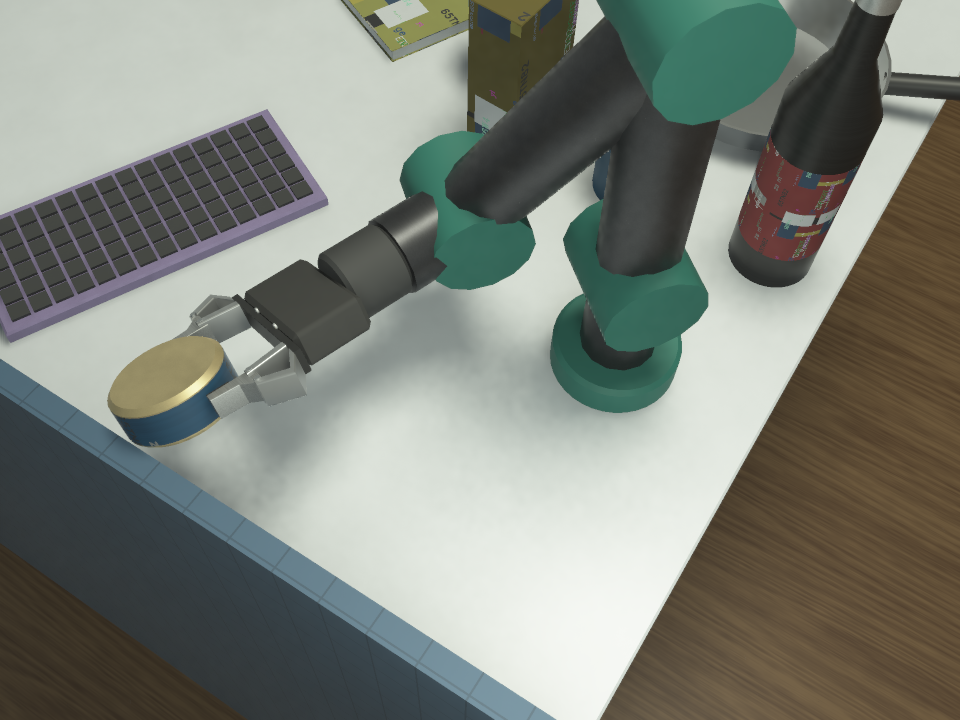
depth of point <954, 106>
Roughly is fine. roughly 2281 millimeters
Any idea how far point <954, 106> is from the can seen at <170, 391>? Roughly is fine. roughly 2103 millimeters
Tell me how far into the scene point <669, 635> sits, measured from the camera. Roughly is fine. roughly 1656 millimeters
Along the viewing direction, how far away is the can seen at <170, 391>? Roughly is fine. roughly 685 millimeters
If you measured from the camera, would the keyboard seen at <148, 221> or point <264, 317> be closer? point <264, 317>
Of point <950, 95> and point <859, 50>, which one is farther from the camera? point <950, 95>
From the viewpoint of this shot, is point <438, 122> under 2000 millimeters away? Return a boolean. true
